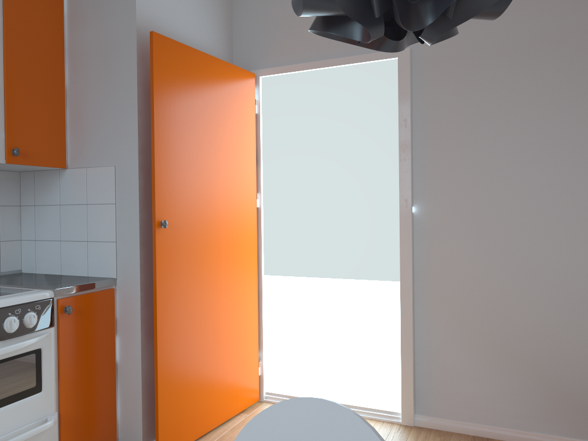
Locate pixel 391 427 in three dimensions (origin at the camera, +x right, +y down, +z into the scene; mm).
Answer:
(614, 1153, 2759)

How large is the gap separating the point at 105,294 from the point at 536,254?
6.95 feet

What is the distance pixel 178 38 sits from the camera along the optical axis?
8.95ft

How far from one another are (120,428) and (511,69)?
104 inches

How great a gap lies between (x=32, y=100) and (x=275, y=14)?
4.95 ft

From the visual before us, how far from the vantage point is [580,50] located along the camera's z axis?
2.44 meters

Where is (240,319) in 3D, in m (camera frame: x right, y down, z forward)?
(-0.22, 0.61, 2.97)

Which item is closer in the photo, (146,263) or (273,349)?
(146,263)

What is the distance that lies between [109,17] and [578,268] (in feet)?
8.48

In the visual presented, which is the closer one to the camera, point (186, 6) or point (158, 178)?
point (158, 178)

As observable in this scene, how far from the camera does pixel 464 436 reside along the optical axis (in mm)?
2645

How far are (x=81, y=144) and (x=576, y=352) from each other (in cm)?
265

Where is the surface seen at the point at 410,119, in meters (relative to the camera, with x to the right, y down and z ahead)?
(0.72, -0.52, 2.76)

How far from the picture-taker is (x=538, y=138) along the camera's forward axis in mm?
2522

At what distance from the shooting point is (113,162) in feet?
8.17

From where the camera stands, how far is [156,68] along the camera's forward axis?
2.38 metres

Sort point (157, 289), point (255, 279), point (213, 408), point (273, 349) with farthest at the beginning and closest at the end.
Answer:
point (273, 349)
point (255, 279)
point (213, 408)
point (157, 289)

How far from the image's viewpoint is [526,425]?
8.40 feet

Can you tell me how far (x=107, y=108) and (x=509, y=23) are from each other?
2.06 m

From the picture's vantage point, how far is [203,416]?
8.75 feet

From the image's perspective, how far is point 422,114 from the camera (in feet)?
9.05

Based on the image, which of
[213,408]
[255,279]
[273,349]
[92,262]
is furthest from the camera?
[273,349]
